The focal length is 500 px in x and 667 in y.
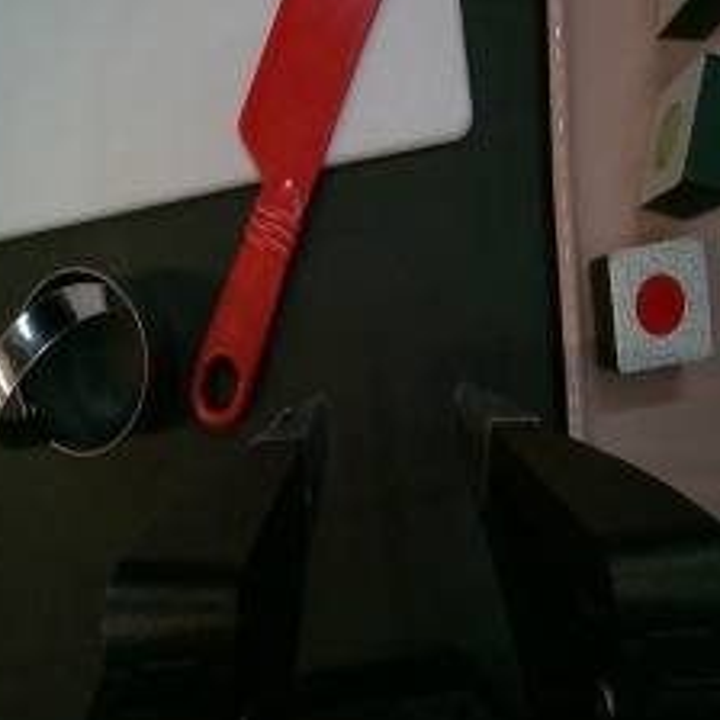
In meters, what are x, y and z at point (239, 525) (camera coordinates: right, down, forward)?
(-0.020, 0.021, 0.085)

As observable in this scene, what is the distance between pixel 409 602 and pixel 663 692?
0.164 meters

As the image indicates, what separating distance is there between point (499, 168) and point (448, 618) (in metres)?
0.150

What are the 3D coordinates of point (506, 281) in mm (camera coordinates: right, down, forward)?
(64, -26, 218)

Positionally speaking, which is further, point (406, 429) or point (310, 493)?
point (406, 429)

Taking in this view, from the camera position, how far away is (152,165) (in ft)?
0.732

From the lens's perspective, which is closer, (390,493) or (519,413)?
(519,413)

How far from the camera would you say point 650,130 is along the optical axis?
0.208m

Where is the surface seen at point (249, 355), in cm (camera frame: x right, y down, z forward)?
(-4.8, -0.2, 21.7)

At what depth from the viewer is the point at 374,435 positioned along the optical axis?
222 mm

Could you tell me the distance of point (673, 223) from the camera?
21.1 centimetres

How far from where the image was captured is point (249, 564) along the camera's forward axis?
77 mm

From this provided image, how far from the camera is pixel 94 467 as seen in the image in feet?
0.755

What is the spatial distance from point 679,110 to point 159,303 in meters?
0.221

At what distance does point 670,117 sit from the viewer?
19.4cm

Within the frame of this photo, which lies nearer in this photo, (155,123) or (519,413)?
(519,413)

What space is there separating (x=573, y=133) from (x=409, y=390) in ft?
0.356

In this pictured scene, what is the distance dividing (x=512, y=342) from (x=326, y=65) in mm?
120

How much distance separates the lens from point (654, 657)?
0.069 metres

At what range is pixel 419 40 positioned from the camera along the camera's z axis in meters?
0.215
